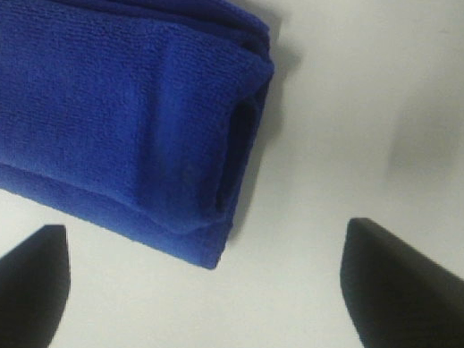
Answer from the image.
fingertip-to-blue towel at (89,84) distance (mm): 70
